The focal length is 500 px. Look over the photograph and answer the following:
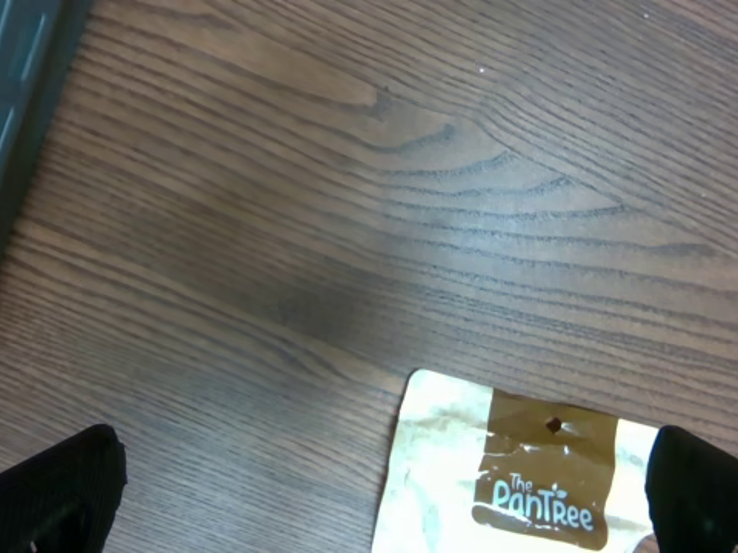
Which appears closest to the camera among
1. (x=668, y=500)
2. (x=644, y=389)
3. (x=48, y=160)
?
(x=668, y=500)

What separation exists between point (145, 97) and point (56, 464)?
0.202 meters

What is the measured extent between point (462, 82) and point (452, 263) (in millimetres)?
87

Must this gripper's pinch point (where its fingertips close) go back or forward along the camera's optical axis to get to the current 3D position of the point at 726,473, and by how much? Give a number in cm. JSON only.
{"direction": "back", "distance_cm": 2.2}

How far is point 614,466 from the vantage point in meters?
0.258

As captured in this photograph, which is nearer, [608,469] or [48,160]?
[48,160]

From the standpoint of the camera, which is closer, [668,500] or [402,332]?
[668,500]

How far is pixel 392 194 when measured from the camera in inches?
9.54

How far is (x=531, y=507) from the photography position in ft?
0.865

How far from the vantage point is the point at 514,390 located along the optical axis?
0.257 meters

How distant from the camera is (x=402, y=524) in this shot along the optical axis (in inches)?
10.45

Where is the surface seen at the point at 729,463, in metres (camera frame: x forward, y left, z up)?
(0.074, -0.055, -0.028)

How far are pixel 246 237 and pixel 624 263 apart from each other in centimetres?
18.9

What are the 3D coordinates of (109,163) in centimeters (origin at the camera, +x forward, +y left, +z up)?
(23.8, 12.3, 5.4)

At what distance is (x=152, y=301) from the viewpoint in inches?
9.74

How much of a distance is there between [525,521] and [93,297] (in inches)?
9.93

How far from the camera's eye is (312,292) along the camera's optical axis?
24.8 cm

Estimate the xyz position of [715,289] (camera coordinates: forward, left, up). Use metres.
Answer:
(0.252, -0.179, -0.007)

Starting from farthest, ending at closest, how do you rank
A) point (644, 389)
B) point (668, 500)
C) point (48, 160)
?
point (644, 389) > point (48, 160) > point (668, 500)

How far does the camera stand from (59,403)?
0.832ft

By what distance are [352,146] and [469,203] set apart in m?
0.063

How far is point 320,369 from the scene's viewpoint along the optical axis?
25.4 cm

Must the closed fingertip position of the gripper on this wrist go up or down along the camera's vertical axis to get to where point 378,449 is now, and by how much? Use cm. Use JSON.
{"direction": "down", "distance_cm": 5.6}

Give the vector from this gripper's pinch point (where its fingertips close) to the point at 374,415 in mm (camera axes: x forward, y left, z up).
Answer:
(162, -2, -38)

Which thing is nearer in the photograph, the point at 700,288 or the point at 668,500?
the point at 668,500

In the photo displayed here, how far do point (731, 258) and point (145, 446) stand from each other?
1.036ft

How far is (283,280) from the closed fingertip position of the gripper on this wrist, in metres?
0.161
